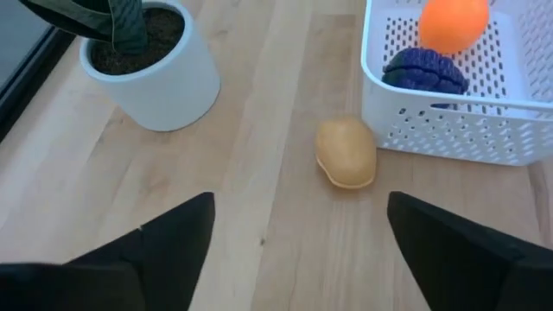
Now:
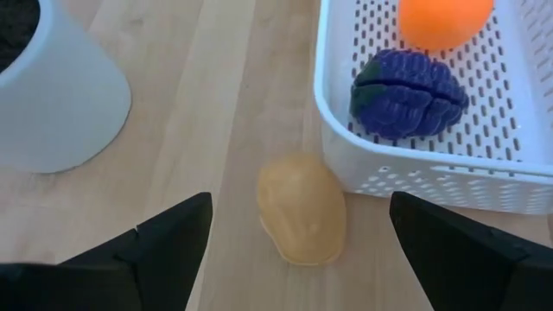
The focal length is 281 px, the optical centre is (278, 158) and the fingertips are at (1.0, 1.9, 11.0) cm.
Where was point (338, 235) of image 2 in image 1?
[370, 168]
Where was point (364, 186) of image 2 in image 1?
[389, 136]
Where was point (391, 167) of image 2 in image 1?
[409, 107]
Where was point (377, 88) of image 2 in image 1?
[400, 71]
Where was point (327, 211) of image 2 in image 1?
[363, 150]
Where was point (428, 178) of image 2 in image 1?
[434, 120]
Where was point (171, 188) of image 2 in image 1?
[251, 141]
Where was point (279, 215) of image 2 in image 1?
[330, 152]
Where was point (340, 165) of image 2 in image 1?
[374, 116]
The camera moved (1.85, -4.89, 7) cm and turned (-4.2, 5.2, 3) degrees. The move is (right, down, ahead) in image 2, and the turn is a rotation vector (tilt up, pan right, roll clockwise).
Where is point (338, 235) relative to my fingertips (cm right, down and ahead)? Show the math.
Match in image 1: (370, 168)
Lens distortion: small
With the camera's turn undone = (370, 168) rotated by (4.2, -5.2, -3) degrees = (342, 143)
Disparity in y = 143 - 235 = -92 px
Pixels from centre = 143 - 158 = -15 px
Depth = (focal length * move down - pixels from centre * move ahead) / disparity = (281 * (-4.89) - (-15) * 7) / (-92) = (-1374.09 - (-105)) / (-92) = -1269.09 / (-92) = 13.8 cm
Right of the camera = (x - centre x) * depth / focal length = (338 - 278) * 13.8 / 281 = 2.9 cm
Down from the camera = (y - centre y) * depth / focal length = (235 - 158) * 13.8 / 281 = 3.8 cm
Offset = (right, down, depth) - fingertips = (2.9, 3.8, 13.8) - (1.0, 1.9, 11.0) = (1.9, 1.9, 2.8) cm
Is that point where the fingertips would close? no
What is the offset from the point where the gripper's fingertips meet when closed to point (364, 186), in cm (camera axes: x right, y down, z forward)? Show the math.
Match in image 1: (389, 136)
Lens distortion: small
With the camera's turn undone = (389, 136) rotated by (4.2, -5.2, -3) degrees = (360, 111)
Disparity in y = 111 - 186 = -75 px
Pixels from centre = 111 - 158 = -47 px
Depth = (focal length * move down - pixels from centre * move ahead) / disparity = (281 * (-4.89) - (-47) * 7) / (-75) = (-1374.09 - (-329)) / (-75) = -1045.09 / (-75) = 13.9 cm
Right of the camera = (x - centre x) * depth / focal length = (364 - 278) * 13.9 / 281 = 4.3 cm
Down from the camera = (y - centre y) * depth / focal length = (186 - 158) * 13.9 / 281 = 1.4 cm
Offset = (right, down, depth) - fingertips = (4.3, 1.4, 13.9) - (1.0, 1.9, 11.0) = (3.3, -0.5, 2.9) cm
Is that point where the fingertips would close? no
